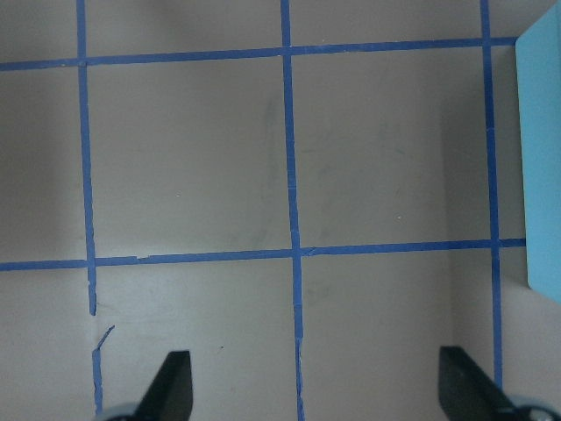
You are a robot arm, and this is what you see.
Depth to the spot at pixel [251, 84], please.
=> about 48.4 centimetres
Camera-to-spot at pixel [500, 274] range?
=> about 48.9 centimetres
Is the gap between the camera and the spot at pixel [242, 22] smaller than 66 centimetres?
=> yes
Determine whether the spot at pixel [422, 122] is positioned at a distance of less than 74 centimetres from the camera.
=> yes
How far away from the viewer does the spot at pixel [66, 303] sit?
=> about 49.1 centimetres
